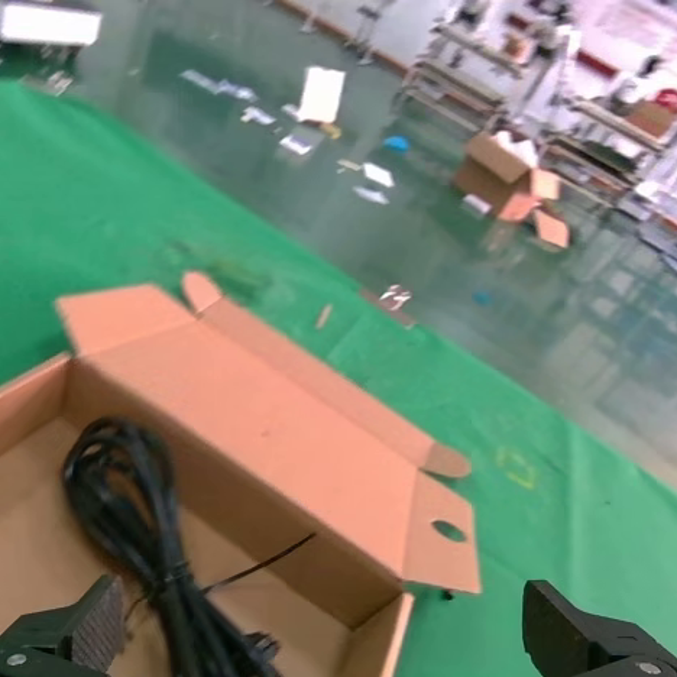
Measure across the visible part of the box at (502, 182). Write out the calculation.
Real size ≈ 63.0 cm
Edges: (465, 160), (538, 203)
Apparent size = √((538 - 465)² + (203 - 160)²) = 85 px
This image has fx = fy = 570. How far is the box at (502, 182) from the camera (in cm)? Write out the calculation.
Depth = focal length · real size / apparent size = 570 · 63.0 / 85 = 422.5 cm
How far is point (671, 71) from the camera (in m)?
5.452
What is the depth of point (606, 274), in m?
4.595
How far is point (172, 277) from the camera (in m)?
0.541
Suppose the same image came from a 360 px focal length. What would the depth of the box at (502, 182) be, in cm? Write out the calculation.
Depth = focal length · real size / apparent size = 360 · 63.0 / 85 = 266.8 cm
